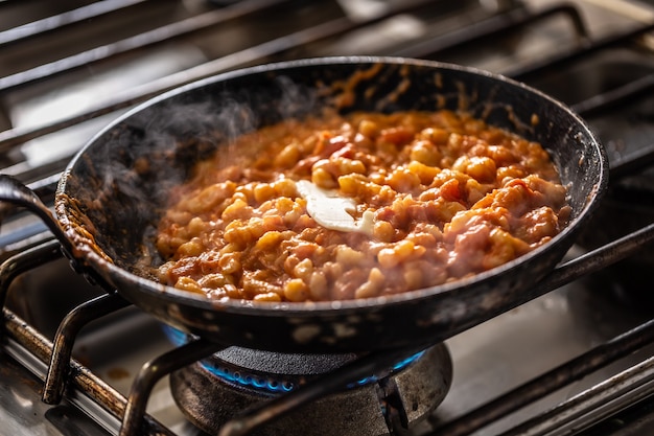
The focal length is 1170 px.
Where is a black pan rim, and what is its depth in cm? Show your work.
Pixel: (341, 303)
Edge pixels: (61, 220), (604, 165)
Apparent size = sqrt((604 - 61)^2 + (220 - 165)^2) = 546 px
Physical size: about 21.3 cm
Depth = focal length * physical size / apparent size = 1170 * 21.3 / 546 = 45.6 cm
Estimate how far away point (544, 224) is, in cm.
52.6
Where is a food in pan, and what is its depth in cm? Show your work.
Pixel: (357, 207)
Edge pixels: (157, 235), (558, 182)
Apparent size = sqrt((558 - 157)^2 + (235 - 182)^2) = 404 px
Physical size: about 19.1 cm
Depth = focal length * physical size / apparent size = 1170 * 19.1 / 404 = 55.3 cm
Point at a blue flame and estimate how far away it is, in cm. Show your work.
Pixel: (270, 380)
Edge pixels: (167, 336), (420, 357)
Apparent size = sqrt((420 - 167)^2 + (357 - 336)^2) = 254 px
Physical size: about 11.9 cm
Depth = focal length * physical size / apparent size = 1170 * 11.9 / 254 = 54.8 cm
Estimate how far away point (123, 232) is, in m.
0.588
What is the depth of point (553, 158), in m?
0.592
